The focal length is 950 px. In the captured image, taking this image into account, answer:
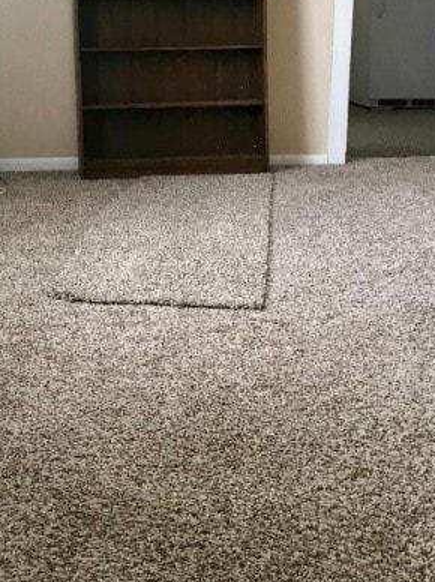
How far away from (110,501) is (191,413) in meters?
0.37

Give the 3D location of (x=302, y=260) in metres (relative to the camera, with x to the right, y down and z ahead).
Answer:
(0.27, -0.10, 3.06)

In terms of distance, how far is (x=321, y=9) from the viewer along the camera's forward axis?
481 centimetres

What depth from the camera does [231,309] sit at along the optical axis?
2.57 meters

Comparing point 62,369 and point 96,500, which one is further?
point 62,369

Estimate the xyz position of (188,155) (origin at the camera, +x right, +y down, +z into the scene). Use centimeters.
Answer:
(-15, -68, 474)

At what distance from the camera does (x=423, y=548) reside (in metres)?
1.51

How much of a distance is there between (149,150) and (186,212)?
1130 millimetres

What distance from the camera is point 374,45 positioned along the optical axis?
7912 mm

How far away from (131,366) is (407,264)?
1.19 metres

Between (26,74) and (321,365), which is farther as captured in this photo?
(26,74)

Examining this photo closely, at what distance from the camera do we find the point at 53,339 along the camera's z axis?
2.34 meters

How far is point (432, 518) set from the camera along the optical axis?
1.59 metres

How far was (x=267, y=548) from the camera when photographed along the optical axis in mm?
1500

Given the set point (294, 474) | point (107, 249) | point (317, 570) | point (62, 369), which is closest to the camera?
point (317, 570)

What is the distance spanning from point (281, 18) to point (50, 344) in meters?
3.01

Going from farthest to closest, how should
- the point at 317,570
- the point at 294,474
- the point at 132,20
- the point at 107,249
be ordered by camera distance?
the point at 132,20, the point at 107,249, the point at 294,474, the point at 317,570

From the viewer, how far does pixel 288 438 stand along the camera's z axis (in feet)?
6.08

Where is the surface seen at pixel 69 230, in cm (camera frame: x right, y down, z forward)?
(-54, -22, 344)

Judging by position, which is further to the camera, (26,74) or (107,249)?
(26,74)

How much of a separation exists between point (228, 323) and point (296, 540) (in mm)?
1000

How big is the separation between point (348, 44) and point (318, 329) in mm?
2853

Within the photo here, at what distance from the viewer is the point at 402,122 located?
22.8 feet
